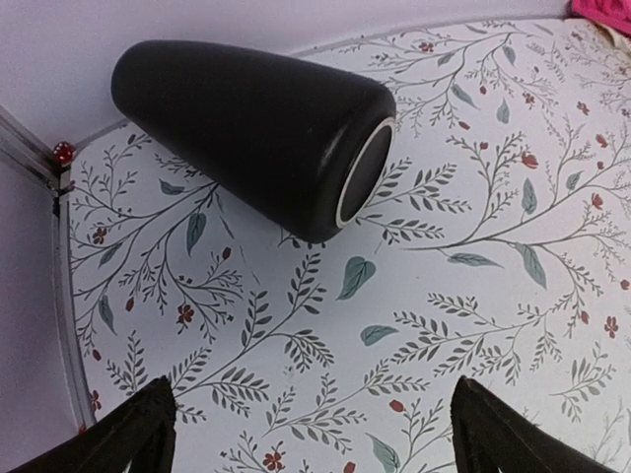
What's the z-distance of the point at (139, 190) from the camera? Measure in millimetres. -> The point at (139, 190) sits about 251 mm away.
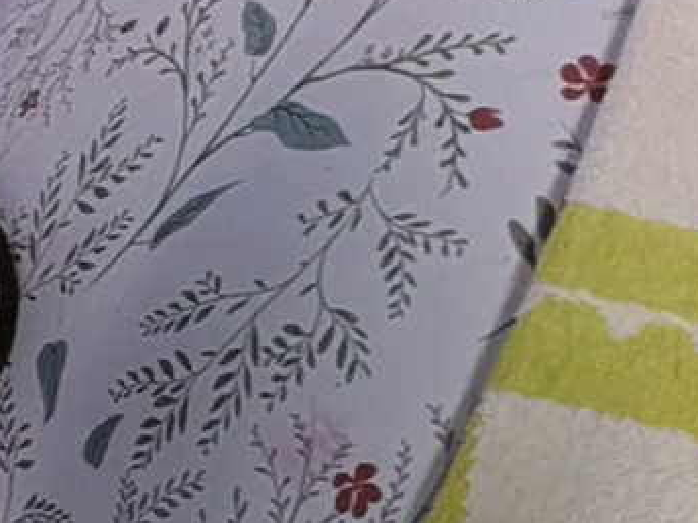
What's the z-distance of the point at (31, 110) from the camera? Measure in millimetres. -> The point at (31, 110) sits about 305 mm away.
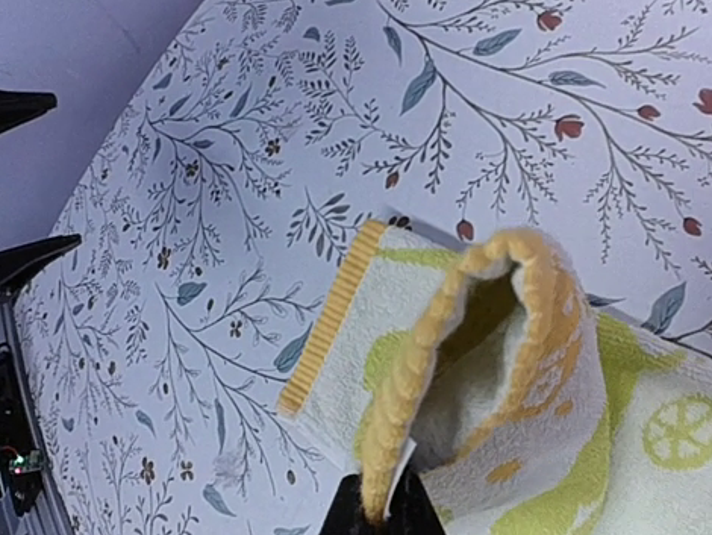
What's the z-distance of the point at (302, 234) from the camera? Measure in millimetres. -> The point at (302, 234) sits about 314 mm away.
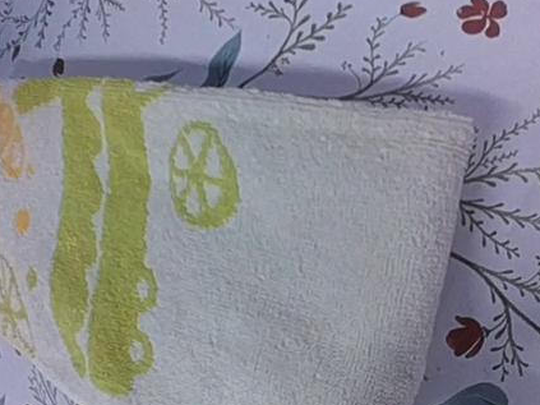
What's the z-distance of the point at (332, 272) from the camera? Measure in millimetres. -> The point at (332, 272) sits about 117 mm away.
